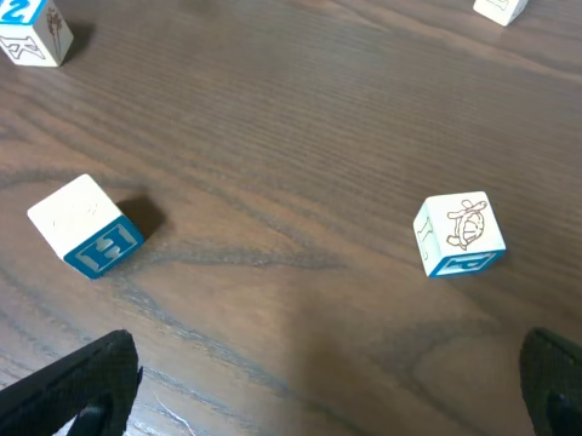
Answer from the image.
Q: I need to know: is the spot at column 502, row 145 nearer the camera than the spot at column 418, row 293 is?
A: No
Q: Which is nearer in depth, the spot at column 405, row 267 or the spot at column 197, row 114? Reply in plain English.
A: The spot at column 405, row 267, by the look of it.
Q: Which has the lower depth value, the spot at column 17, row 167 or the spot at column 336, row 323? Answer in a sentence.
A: Pretty sure it's the spot at column 336, row 323.
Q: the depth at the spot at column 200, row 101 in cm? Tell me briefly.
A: 24.7 centimetres.
